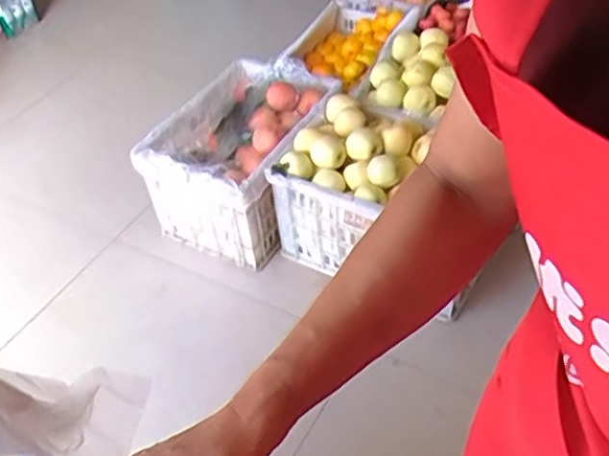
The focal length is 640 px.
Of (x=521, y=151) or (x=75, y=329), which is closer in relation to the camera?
(x=521, y=151)

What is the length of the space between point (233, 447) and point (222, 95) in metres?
1.657

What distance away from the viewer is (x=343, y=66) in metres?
2.005

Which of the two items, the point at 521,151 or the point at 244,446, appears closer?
the point at 521,151

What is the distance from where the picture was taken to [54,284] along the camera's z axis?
2.567 metres

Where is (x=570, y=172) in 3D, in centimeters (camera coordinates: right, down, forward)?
(9.4, -2.0, 23.3)

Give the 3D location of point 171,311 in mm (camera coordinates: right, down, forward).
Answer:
(-341, 214, 1630)

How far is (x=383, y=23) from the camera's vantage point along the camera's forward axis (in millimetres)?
2219

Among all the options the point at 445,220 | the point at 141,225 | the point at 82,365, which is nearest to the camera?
the point at 445,220

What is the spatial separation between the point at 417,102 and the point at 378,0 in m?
0.929

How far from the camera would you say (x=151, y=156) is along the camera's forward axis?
5.375 ft

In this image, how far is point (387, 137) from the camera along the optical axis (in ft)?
5.180

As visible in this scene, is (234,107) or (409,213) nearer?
(409,213)

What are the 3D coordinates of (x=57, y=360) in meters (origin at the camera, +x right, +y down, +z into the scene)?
(-0.572, 0.307, 1.464)

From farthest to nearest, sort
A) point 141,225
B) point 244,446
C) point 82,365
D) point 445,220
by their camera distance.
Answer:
1. point 141,225
2. point 82,365
3. point 445,220
4. point 244,446

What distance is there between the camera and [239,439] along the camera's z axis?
0.382m

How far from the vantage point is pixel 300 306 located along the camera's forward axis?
1.721 metres

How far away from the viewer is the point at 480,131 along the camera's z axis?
1.232 ft

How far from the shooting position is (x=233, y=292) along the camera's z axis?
1.718 m

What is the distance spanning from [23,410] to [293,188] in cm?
89.3

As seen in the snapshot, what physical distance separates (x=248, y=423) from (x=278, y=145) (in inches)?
51.72

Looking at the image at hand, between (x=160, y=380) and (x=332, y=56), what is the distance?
49.53 inches

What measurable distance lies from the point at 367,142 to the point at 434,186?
115.8cm
